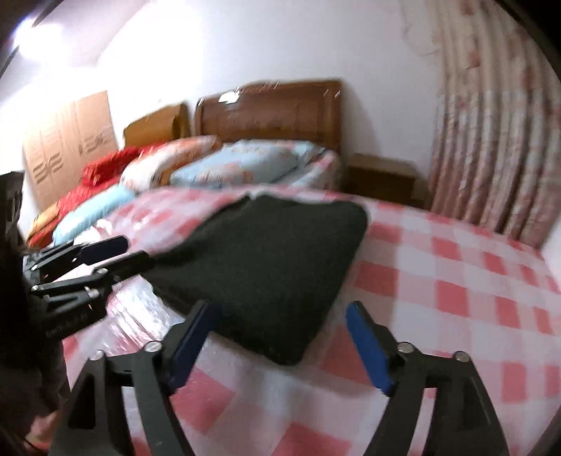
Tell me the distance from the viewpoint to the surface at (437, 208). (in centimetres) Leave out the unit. 102.7
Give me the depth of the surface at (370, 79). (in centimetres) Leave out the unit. 110.8
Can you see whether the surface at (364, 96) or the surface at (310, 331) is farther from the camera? surface at (364, 96)
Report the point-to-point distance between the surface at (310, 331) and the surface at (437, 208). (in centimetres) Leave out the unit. 131.1
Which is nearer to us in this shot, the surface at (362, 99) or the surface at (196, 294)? surface at (196, 294)
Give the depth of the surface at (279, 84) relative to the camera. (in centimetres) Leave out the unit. 139.5
